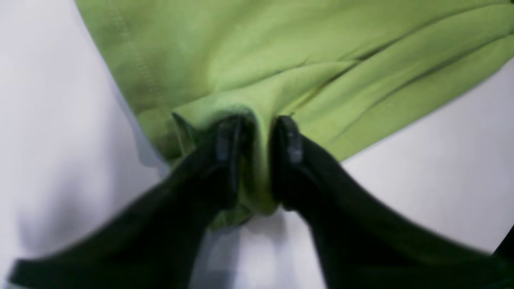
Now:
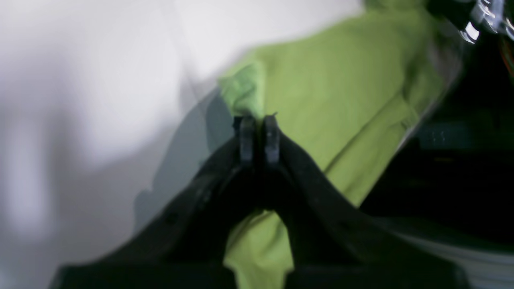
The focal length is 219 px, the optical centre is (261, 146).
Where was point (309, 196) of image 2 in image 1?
on the gripper
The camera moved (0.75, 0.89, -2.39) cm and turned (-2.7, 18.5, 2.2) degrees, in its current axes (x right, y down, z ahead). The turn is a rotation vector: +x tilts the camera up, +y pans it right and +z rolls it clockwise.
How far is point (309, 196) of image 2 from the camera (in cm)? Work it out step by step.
Match in image 1: it moves with the camera, so can't triangulate
Depth by eye ≈ 6.8 cm
